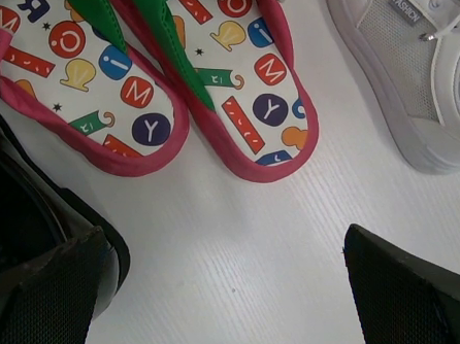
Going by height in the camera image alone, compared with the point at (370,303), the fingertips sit higher.
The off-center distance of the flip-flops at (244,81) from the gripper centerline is 1.5 centimeters right.
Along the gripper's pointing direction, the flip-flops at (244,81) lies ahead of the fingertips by 16.7 centimeters.
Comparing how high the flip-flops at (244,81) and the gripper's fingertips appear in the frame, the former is higher.
